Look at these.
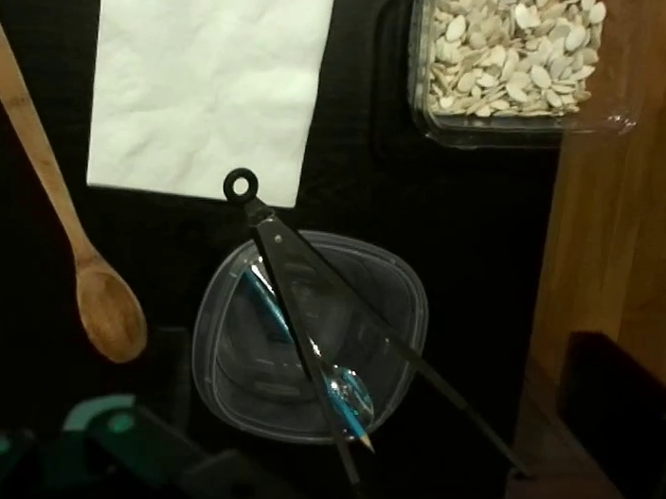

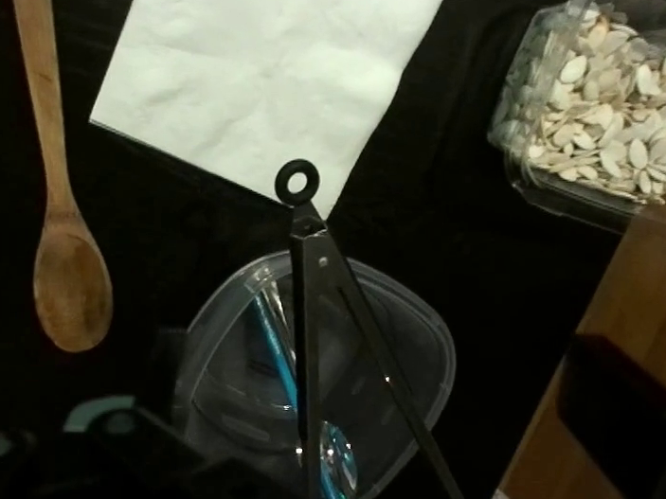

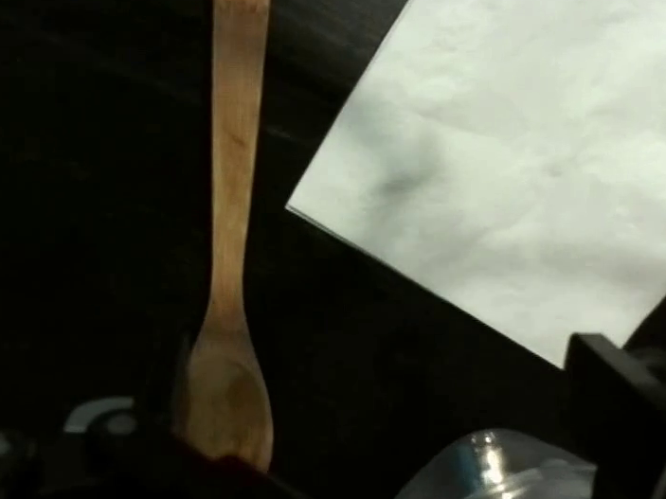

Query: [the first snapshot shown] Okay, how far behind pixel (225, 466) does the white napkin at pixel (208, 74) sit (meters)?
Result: 0.424
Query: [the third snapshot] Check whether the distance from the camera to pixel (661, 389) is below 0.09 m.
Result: No.
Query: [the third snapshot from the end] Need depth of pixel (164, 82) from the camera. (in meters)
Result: 0.509
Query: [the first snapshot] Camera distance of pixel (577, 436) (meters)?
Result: 0.159
